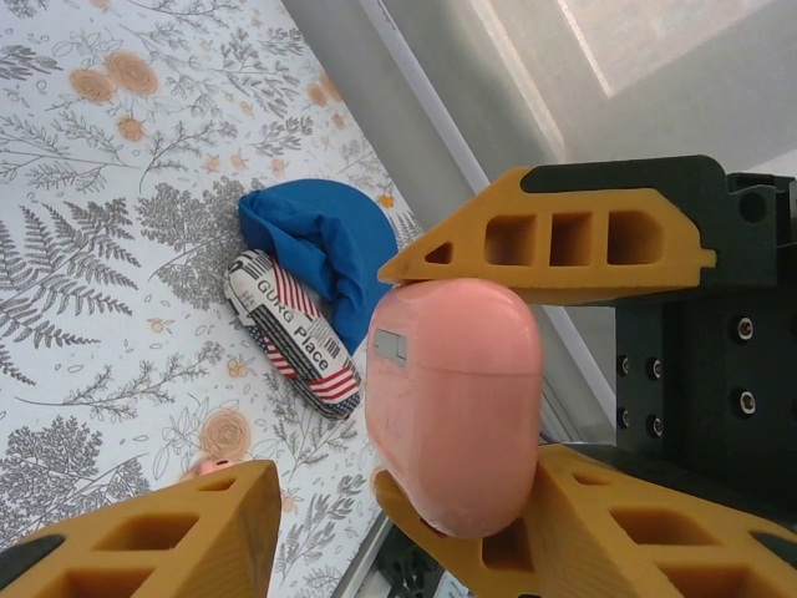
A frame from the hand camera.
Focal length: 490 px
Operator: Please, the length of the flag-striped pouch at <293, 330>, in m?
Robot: 0.158 meters.
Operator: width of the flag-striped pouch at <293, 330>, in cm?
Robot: 6.1 centimeters.
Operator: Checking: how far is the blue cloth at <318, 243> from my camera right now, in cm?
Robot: 43.6 centimeters.
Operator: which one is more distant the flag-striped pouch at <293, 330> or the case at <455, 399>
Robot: The flag-striped pouch.
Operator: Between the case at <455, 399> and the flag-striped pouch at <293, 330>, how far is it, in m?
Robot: 0.325 meters.
